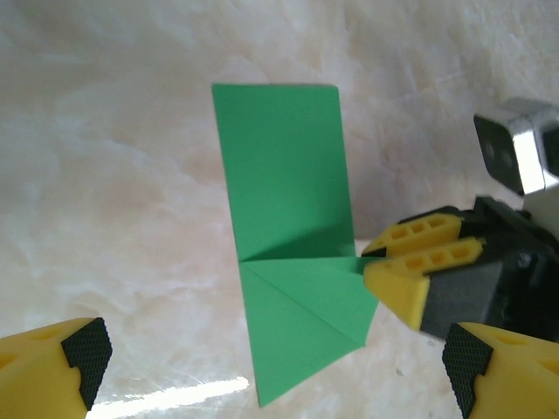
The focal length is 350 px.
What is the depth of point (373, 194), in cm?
26.4
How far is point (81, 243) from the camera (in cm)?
14.7
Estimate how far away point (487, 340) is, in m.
0.08
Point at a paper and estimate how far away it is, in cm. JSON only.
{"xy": [309, 305], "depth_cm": 22.6}
